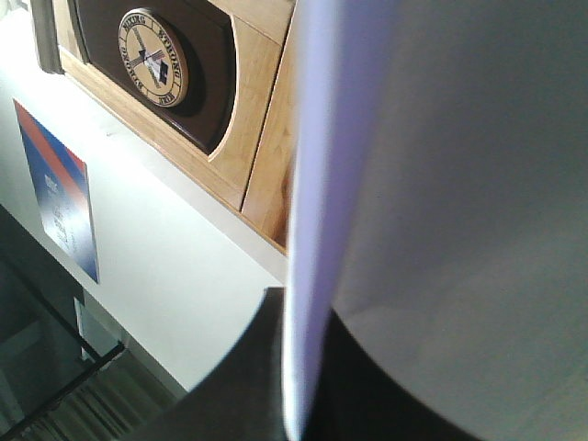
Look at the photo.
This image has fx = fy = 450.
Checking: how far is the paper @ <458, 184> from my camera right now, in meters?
The depth is 0.341 meters.
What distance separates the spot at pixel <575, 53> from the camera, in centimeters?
About 24.2 centimeters.
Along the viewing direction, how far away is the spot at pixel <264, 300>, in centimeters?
I'd say 10.6 centimeters.
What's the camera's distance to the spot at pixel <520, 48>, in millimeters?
Approximately 285 millimeters.
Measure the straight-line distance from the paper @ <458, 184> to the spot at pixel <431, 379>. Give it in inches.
It's about 8.8 inches.
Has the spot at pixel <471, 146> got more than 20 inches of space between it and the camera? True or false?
False.
